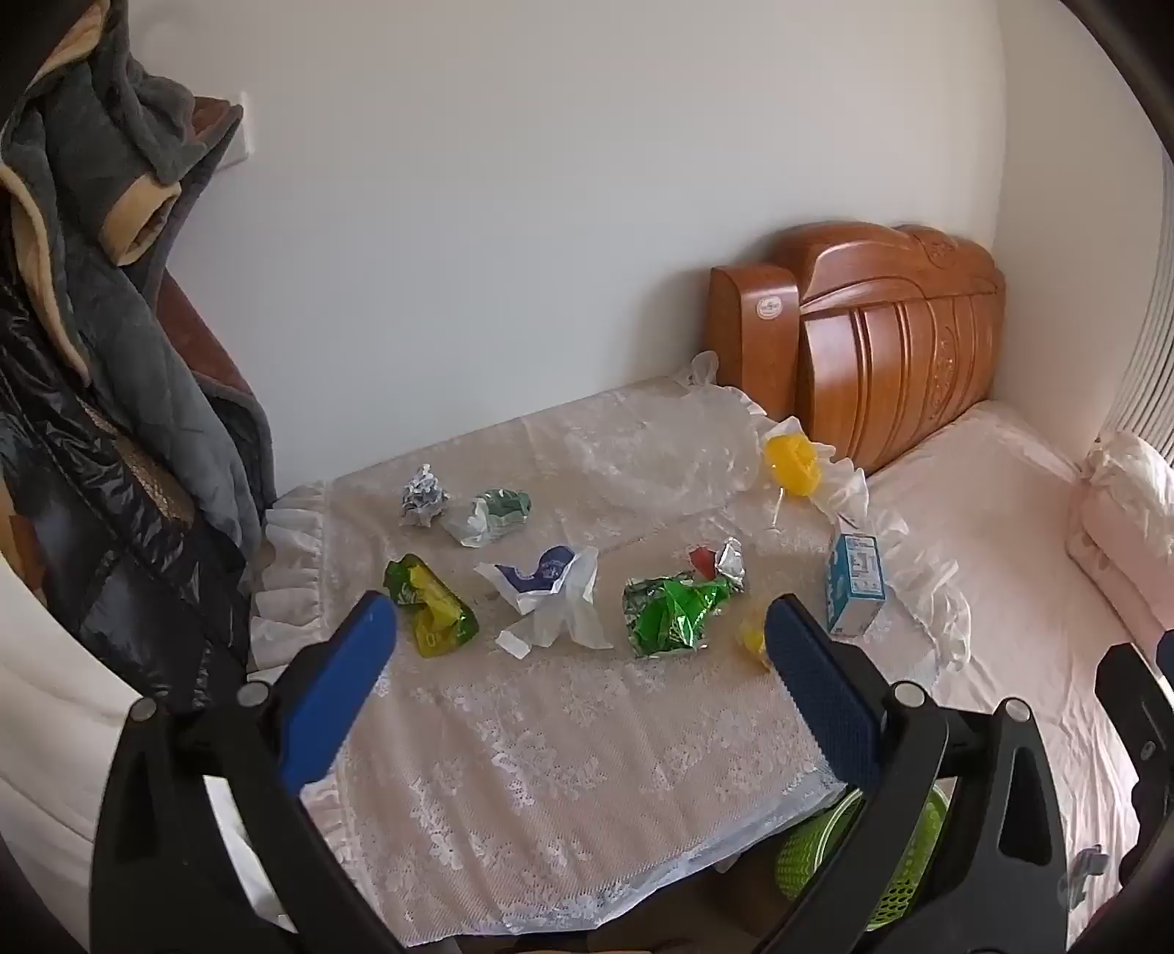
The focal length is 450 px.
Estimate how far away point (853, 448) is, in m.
0.82
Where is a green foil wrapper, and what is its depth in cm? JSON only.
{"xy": [672, 613], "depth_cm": 35.4}
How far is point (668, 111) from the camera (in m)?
0.47
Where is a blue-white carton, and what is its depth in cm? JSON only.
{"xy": [855, 584], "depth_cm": 33.8}
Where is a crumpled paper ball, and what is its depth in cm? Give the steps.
Location: (424, 496)
Opposite edges: (403, 523), (438, 481)
Apparent span = sqrt((438 - 403)^2 + (523 - 481)^2) = 55 px
True span: about 6.5 cm
Distance = focal length * true span / apparent span = 450 * 6.5 / 55 = 53.2 cm
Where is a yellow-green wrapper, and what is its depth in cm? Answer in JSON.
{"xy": [430, 610], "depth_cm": 40.2}
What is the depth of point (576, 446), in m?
0.60
